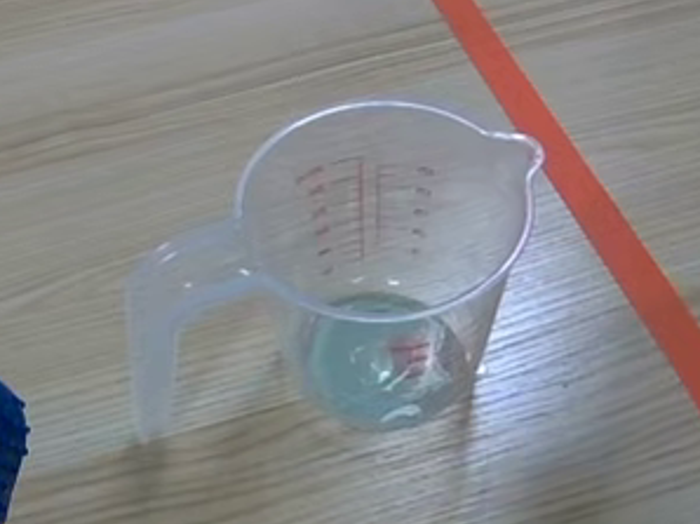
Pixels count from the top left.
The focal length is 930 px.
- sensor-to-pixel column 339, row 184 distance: 34.2 cm
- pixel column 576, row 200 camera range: 41.5 cm
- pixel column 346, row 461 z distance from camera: 33.5 cm
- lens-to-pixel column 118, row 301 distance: 38.4 cm
